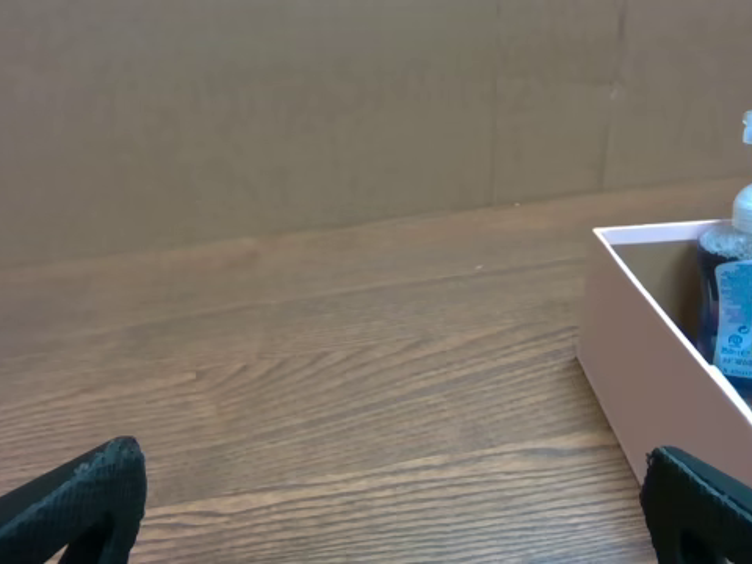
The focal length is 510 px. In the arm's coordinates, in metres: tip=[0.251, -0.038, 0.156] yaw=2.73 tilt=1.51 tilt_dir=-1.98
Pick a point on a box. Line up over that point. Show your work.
Box: at (672, 404)
Spot straight below the gripper: below the picture
Gap right in the picture ≈ 0.125 m
Gap up in the picture ≈ 0.112 m
Picture right, in the arm's axes = (cos(yaw), sin(yaw)) = (cos(2.73), sin(2.73)) = (-0.916, 0.400)
Picture up, in the arm's axes = (-sin(yaw), cos(yaw)) = (-0.400, -0.916)
Move = gap right × picture right + gap up × picture up = 0.125 × (-0.916, 0.400) + 0.112 × (-0.400, -0.916) = (-0.159, -0.053) m
Target = tip + move = (0.251, -0.038) + (-0.159, -0.053) = (0.092, -0.091) m
Distance to move = √((-0.159)² + (-0.053)²) = 0.168 m
Lined up to begin with (within 0.02 m)? 0.168 ≥ 0.02, so no
